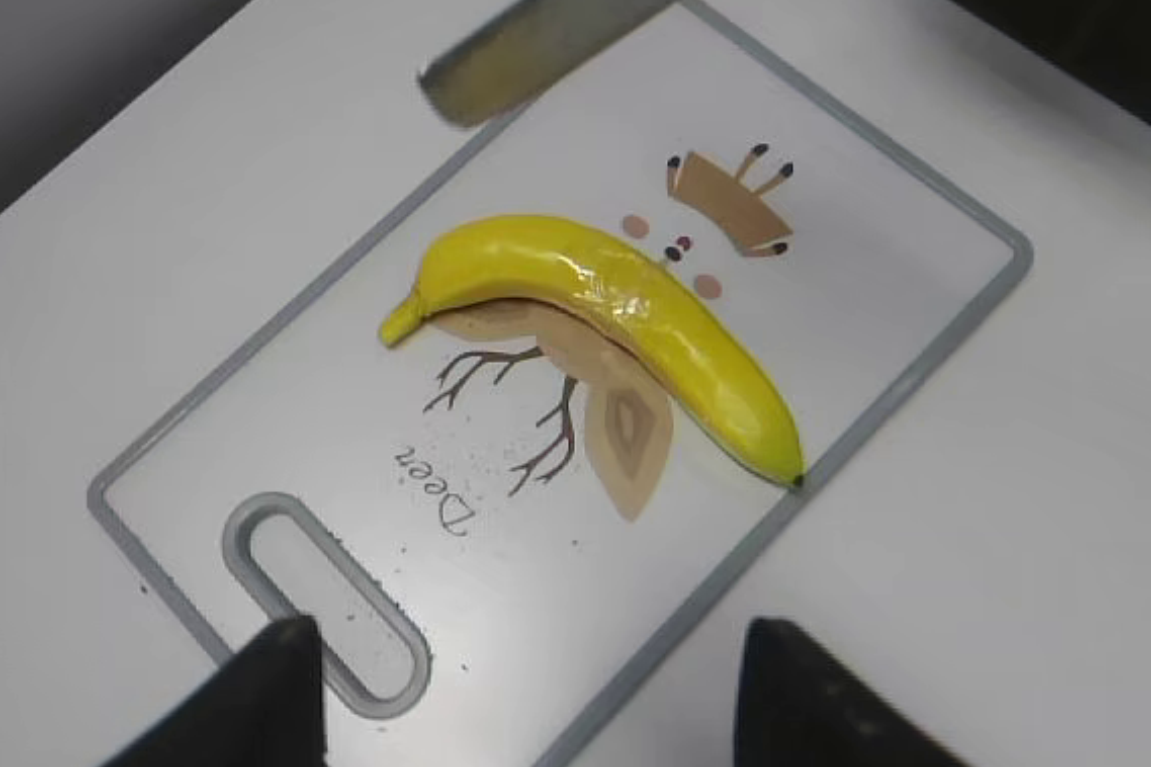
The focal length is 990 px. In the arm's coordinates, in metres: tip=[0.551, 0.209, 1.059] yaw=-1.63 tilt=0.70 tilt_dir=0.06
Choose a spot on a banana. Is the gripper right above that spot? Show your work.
Banana: at (569, 266)
Spot straight below the gripper: (584, 751)
Gap right in the picture ≈ -0.003 m
Gap up in the picture ≈ 0.188 m
Picture right, in the arm's axes = (cos(yaw), sin(yaw)) = (cos(-1.63), sin(-1.63)) = (-0.059, -0.998)
Picture up, in the arm's axes = (-sin(yaw), cos(yaw)) = (0.998, -0.059)
Move = gap right × picture right + gap up × picture up = -0.003 × (-0.059, -0.998) + 0.188 × (0.998, -0.059) = (0.188, -0.008) m
New position = tip + move = (0.551, 0.209) + (0.188, -0.008) = (0.739, 0.201) m
Length of the move = √(0.188² + (-0.008)²) = 0.188 m
Lined up (within 0.02 m)? 0.188 ≥ 0.02, so no
